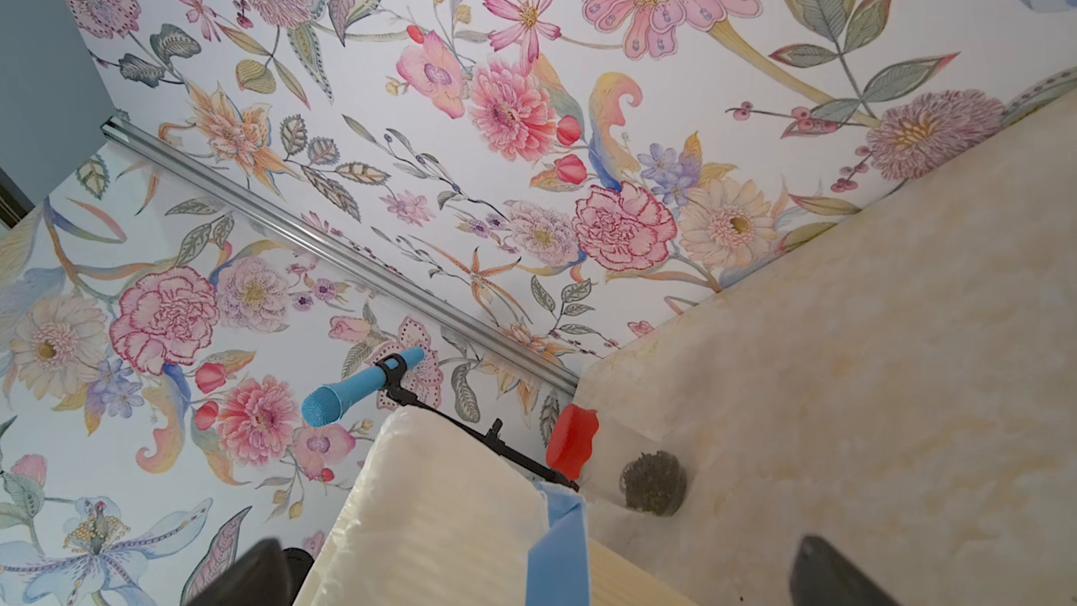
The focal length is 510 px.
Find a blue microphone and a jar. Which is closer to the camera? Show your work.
Blue microphone: pixel (329, 402), depth ~ 67.0 cm
Jar: pixel (619, 466), depth ~ 53.1 cm
Compare the depths: 53.1 < 67.0
Closer to the camera: jar
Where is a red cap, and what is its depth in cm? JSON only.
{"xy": [568, 453], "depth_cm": 52.2}
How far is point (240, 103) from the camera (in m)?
0.745
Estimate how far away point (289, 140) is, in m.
0.770
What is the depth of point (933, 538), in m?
0.297
